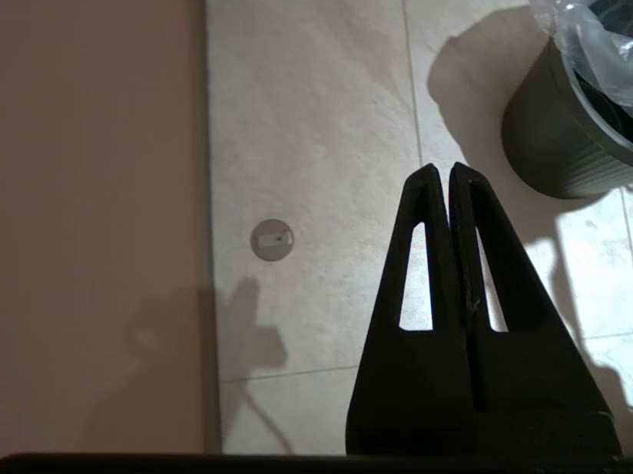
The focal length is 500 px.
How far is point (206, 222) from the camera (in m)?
0.642
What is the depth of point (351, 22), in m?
0.780
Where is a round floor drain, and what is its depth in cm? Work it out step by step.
Position in the image: (271, 242)
Edge pixels: (257, 225), (287, 255)
Apparent size = √((287 − 257)² + (255 − 225)²) = 42 px
Real size ≈ 5.9 cm
Distance from the camera = focal length × real size ÷ apparent size = 500 × 5.9 ÷ 42 = 70.2 cm
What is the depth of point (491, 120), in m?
0.767
